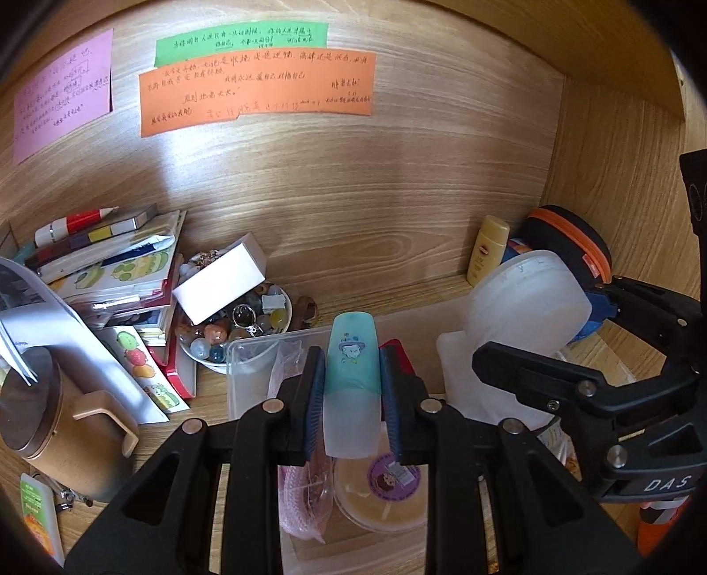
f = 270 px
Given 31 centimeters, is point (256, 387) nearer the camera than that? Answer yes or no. Yes
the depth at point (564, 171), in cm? 29.6 centimeters
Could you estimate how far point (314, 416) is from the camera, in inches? 3.3 inches
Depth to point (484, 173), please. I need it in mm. 300 millimeters
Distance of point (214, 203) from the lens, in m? 0.216 meters
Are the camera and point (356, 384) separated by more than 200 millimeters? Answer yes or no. No
